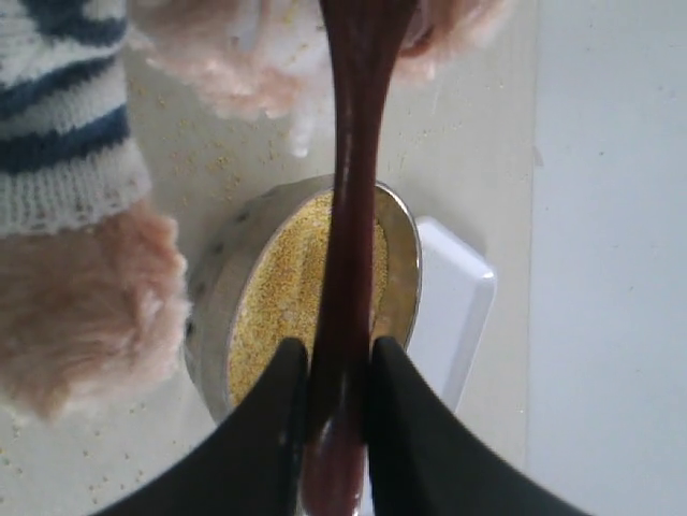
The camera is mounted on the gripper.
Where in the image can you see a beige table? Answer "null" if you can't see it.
(184,161)
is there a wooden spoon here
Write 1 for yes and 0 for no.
1
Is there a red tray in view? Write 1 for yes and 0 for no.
0
